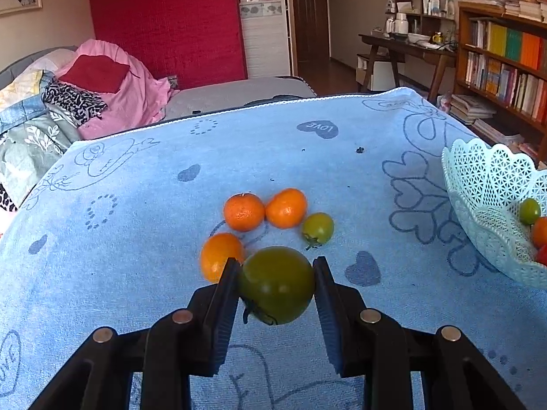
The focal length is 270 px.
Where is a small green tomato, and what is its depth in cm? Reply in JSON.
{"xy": [318, 229], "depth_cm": 22.8}
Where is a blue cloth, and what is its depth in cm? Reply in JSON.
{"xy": [125, 257], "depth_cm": 23.4}
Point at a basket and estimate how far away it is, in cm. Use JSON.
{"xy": [487, 187], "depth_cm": 25.0}
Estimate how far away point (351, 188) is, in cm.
29.9
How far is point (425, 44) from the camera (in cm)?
141.7
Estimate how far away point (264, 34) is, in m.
2.87
